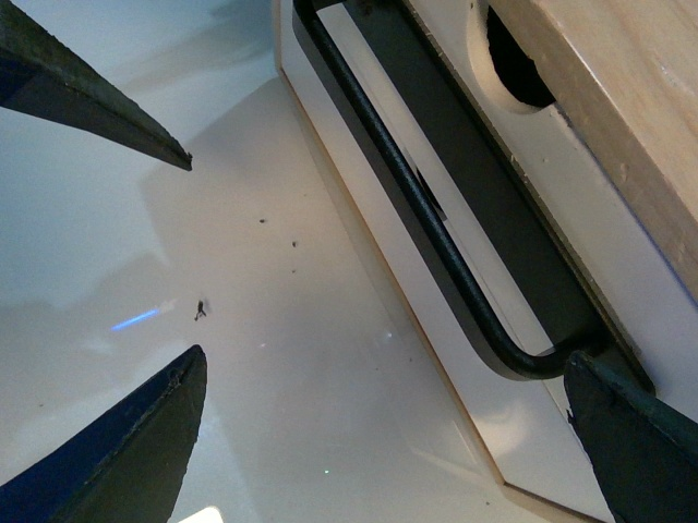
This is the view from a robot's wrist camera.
Input: Distance and direction, both horizontal and vertical, from the gripper's aim to the handle at (436, 241)?
Output: Move 1.9 centimeters right and 0.9 centimeters up.
Input: how much further does the gripper need to advance to be level with the handle at (436, 241)
Output: Roughly 4.4 centimeters ahead of the tips.
